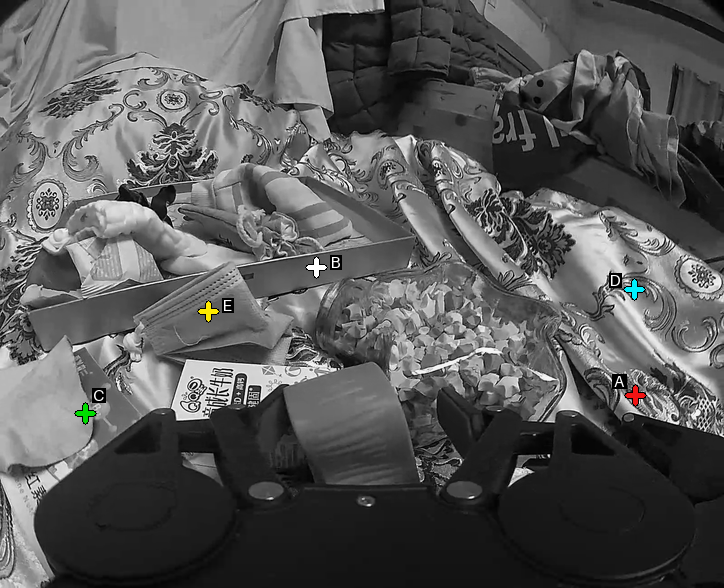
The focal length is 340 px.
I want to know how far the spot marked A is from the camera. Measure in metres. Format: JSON {"value_m": 0.238}
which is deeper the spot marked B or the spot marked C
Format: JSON {"value": "spot marked B"}
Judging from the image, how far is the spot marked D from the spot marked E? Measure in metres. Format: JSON {"value_m": 0.434}
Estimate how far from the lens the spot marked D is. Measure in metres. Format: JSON {"value_m": 0.315}
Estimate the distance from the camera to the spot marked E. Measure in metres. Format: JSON {"value_m": 0.167}
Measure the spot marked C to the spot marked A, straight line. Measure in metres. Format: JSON {"value_m": 0.395}
